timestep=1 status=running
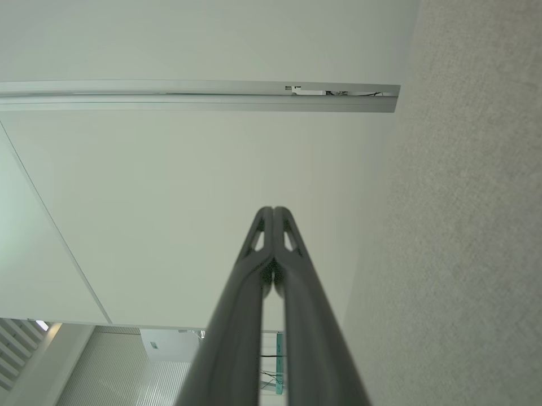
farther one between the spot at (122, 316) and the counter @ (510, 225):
spot at (122, 316)
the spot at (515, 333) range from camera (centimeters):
14.9
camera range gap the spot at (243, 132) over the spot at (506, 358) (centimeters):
54.5
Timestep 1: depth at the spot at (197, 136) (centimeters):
71.4
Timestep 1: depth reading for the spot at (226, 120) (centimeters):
68.5
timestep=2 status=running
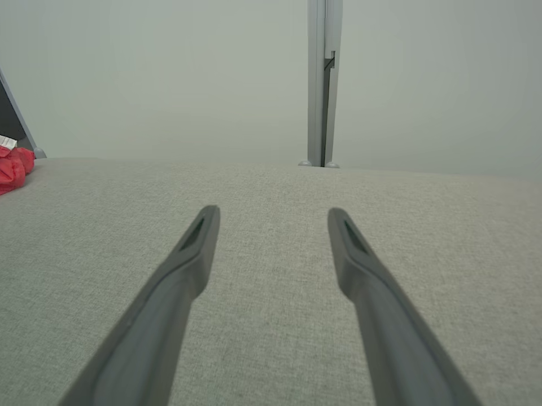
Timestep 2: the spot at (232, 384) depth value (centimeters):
16.5
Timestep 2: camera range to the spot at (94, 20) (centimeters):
69.3
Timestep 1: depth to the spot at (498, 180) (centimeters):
16.3
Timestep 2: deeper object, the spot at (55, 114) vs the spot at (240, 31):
spot at (55, 114)
